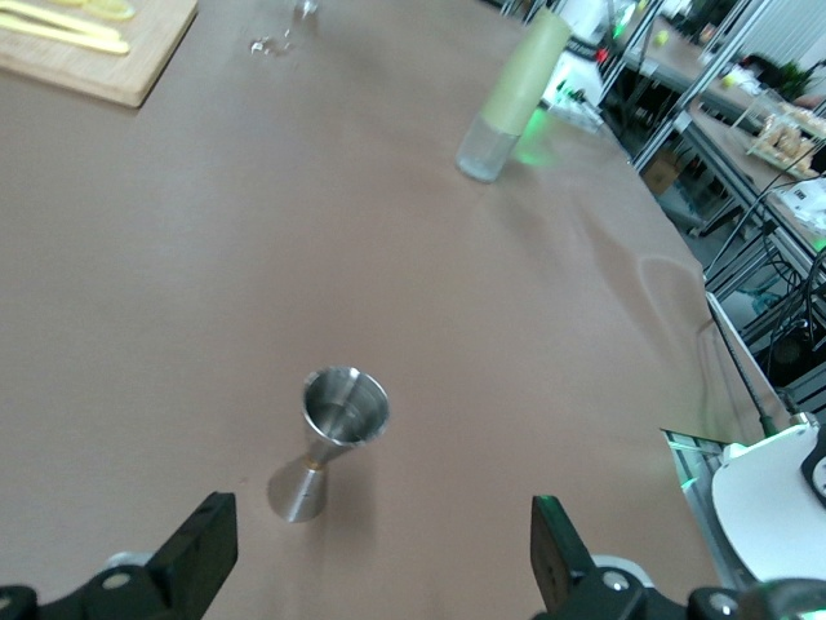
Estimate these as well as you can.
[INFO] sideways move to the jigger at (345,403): Left by 3.2 centimetres.
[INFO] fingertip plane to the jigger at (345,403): 13.0 centimetres.
